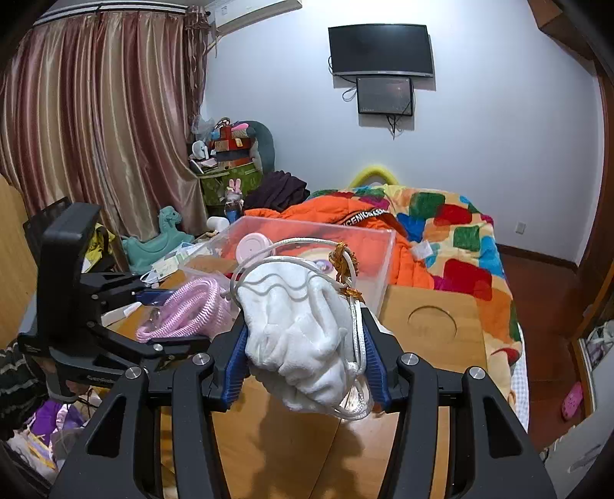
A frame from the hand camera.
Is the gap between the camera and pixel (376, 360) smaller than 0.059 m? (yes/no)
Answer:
no
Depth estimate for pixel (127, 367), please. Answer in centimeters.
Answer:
Somewhere near 11.0 cm.
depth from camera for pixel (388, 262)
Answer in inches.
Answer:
9.7 in or so.
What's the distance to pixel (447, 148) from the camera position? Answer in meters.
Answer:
Looks like 1.355 m.
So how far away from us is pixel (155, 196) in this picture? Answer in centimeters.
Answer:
I'd say 171.1 cm.
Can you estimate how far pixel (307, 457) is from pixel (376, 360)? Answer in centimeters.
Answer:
Around 16.0 cm, point to point.
